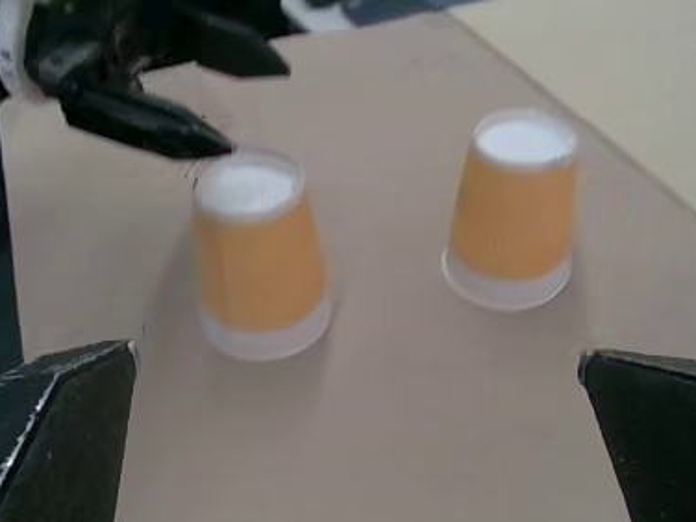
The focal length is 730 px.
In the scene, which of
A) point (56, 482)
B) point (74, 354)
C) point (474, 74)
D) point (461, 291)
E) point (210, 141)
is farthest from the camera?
point (474, 74)

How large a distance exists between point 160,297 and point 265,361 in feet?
0.255

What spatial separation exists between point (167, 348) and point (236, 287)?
0.189 ft

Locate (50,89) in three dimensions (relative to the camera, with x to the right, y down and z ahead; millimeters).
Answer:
(-129, -74, 319)

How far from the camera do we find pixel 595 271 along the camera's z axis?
418mm

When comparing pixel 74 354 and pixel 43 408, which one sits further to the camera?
pixel 74 354

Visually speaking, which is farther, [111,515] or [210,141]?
[210,141]

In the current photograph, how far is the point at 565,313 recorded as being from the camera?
393 mm

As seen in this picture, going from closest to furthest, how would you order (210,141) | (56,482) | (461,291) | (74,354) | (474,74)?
(56,482), (74,354), (210,141), (461,291), (474,74)

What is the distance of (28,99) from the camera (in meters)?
0.326

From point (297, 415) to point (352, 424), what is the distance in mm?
27

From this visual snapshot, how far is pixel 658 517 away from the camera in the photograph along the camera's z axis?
0.276ft

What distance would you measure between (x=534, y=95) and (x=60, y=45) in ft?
1.233

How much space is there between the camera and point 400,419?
0.341m

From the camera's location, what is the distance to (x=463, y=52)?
0.643 metres

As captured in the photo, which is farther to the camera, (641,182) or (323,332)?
(641,182)

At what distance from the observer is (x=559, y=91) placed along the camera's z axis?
58.2 centimetres

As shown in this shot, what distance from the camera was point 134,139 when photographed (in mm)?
334

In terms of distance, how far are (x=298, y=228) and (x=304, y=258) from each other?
0.70 inches

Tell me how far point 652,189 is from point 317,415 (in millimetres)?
274

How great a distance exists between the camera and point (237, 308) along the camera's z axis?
356mm

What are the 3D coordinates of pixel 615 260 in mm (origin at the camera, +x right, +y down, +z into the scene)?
(152, 0, 425)

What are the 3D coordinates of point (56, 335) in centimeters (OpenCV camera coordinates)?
(-15.3, 3.9, 37.7)
